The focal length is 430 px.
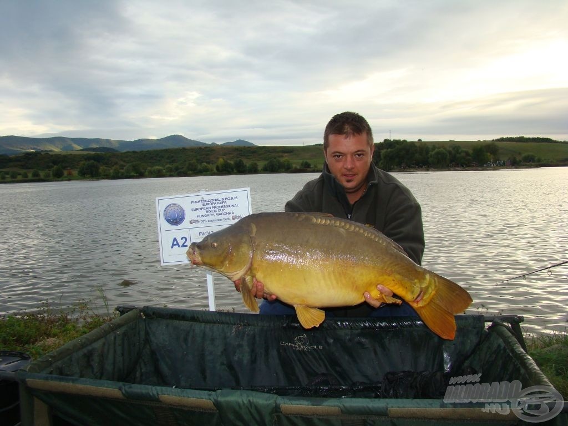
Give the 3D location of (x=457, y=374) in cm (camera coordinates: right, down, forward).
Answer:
(89, 83, 219)

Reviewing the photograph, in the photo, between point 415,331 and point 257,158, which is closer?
point 415,331

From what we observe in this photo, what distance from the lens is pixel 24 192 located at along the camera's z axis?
1105 inches

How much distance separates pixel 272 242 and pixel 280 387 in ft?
3.10

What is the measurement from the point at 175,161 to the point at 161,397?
5956cm

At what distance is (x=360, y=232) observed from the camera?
6.27ft

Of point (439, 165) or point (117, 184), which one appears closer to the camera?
point (117, 184)

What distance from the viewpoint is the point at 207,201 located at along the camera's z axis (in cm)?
287

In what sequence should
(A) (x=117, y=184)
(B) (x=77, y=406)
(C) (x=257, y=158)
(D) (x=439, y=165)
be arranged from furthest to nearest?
(C) (x=257, y=158) > (D) (x=439, y=165) > (A) (x=117, y=184) > (B) (x=77, y=406)

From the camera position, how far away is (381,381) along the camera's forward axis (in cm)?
229

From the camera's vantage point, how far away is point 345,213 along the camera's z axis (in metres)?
2.81

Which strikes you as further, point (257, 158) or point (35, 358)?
point (257, 158)

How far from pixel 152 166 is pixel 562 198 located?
49.0 m

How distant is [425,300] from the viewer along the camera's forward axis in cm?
184

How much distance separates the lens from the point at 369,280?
186 cm

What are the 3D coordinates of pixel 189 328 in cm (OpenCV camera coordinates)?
(-53, 64, 239)

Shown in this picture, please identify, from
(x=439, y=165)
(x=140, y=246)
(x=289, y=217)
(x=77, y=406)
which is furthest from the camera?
(x=439, y=165)

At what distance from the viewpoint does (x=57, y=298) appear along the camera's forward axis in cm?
541

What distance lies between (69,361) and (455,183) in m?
27.2

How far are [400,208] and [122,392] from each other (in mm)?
1807

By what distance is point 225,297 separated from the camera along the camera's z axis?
5281 mm

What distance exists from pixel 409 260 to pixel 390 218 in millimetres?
796

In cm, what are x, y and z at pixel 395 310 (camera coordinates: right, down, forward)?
(67, 59, 256)
